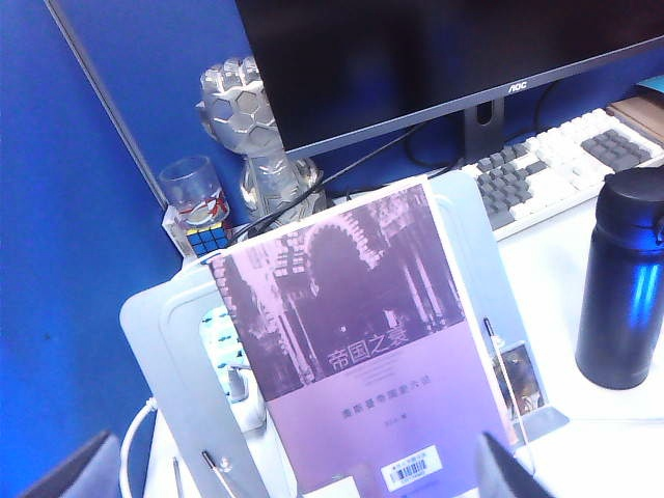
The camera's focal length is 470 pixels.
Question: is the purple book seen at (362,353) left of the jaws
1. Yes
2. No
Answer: 2. No

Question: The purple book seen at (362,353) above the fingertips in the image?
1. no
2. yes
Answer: 2. yes

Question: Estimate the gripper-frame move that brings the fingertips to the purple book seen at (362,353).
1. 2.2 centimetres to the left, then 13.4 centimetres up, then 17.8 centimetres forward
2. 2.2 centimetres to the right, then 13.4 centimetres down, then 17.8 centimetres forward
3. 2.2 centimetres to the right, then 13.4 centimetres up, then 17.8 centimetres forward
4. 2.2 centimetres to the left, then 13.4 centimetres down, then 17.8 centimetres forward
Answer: 2. 2.2 centimetres to the right, then 13.4 centimetres down, then 17.8 centimetres forward

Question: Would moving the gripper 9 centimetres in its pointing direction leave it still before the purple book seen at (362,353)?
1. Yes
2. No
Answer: 1. Yes

